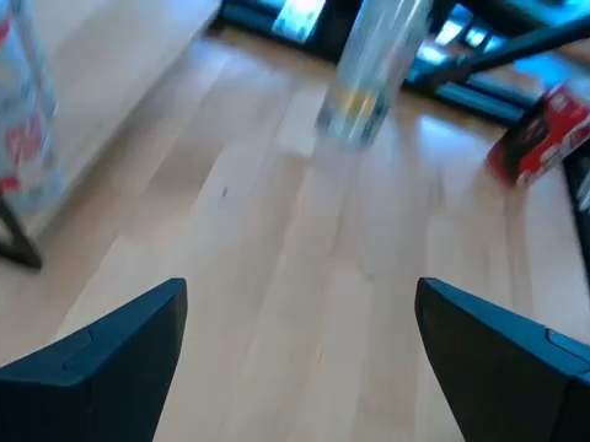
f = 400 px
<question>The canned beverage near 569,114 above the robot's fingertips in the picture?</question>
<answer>Yes</answer>
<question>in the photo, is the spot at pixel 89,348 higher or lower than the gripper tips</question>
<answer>Lower</answer>
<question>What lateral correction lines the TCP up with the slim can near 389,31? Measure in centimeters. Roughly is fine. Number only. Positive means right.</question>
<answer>9</answer>
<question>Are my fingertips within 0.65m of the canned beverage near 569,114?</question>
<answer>Yes</answer>
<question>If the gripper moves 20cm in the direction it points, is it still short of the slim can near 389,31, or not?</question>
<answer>Yes</answer>
